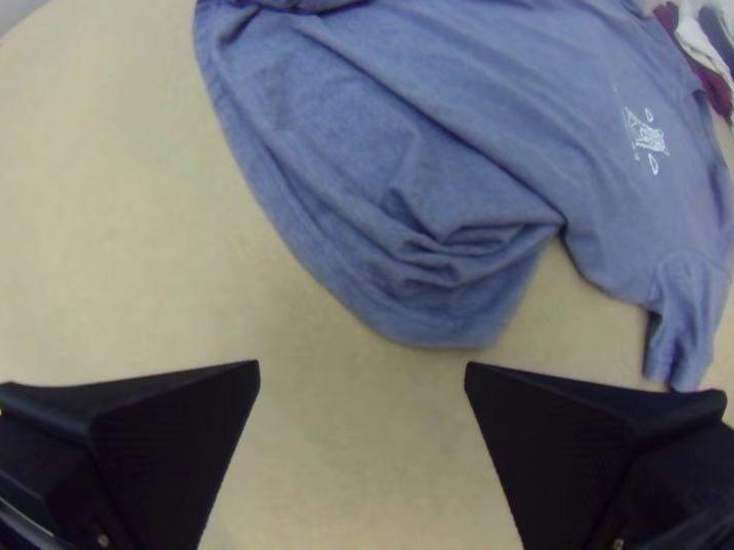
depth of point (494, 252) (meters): 0.196
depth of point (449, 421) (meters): 0.192
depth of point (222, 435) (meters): 0.080
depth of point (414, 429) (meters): 0.188
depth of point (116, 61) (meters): 0.188
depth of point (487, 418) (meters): 0.091
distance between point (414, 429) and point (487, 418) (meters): 0.108
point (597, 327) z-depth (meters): 0.213
